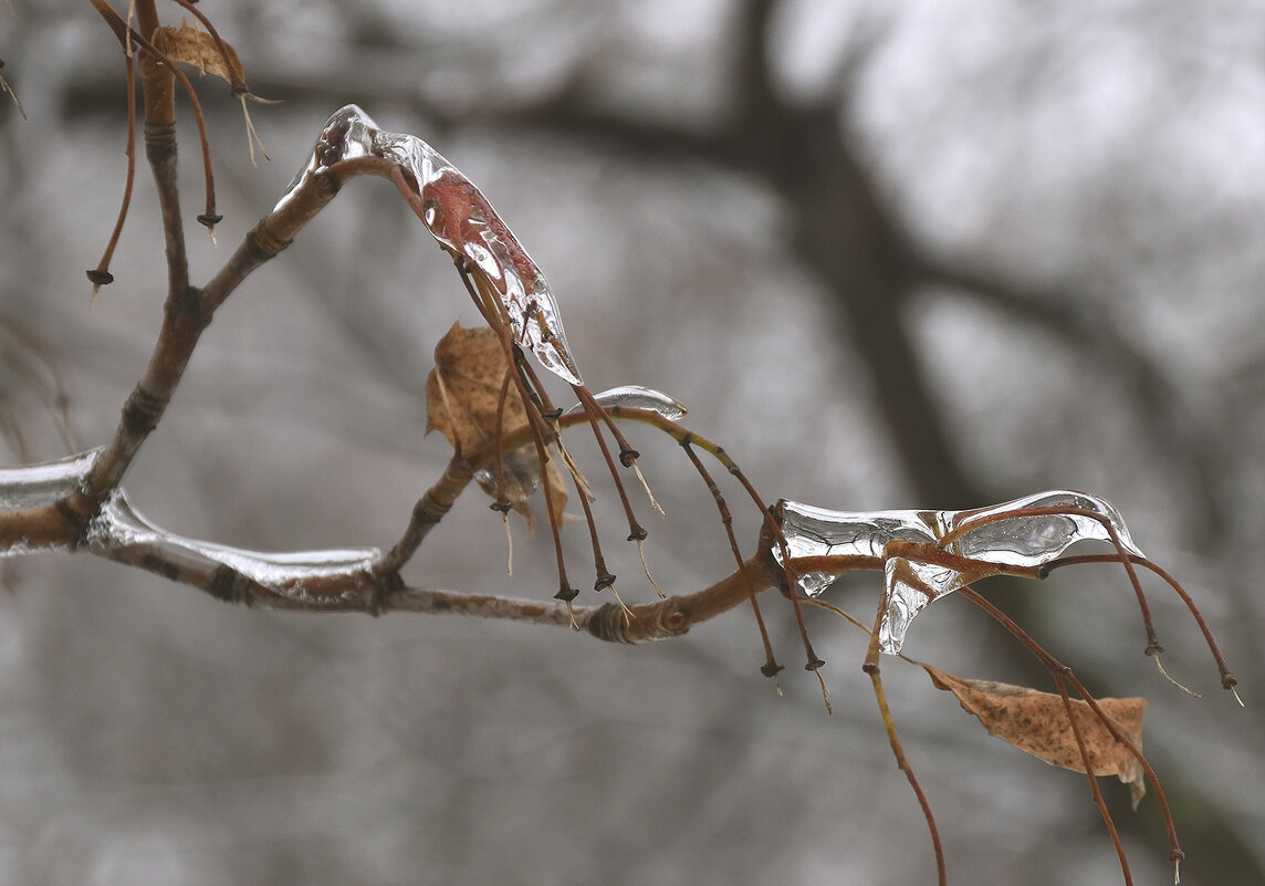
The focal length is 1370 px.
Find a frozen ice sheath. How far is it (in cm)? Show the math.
Pixel: (945, 535)
Endpoints: (779, 561), (1122, 523)
Size in pixels = sqrt((1122 - 779)**2 + (561 - 523)**2) = 345 px
Physical size ~ 4.9 cm
Depth = focal length * physical size / size in pixels = 1370 * 4.9 / 345 = 19.5 cm
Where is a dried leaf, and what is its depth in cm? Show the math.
Pixel: (1054, 726)
Endpoints: (924, 667), (1140, 765)
Size in pixels = sqrt((1140 - 924)**2 + (765 - 667)**2) = 237 px
Physical size ~ 3.4 cm
Depth = focal length * physical size / size in pixels = 1370 * 3.4 / 237 = 19.7 cm
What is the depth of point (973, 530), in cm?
19.4
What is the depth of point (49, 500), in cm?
22.4
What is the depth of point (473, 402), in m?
0.215
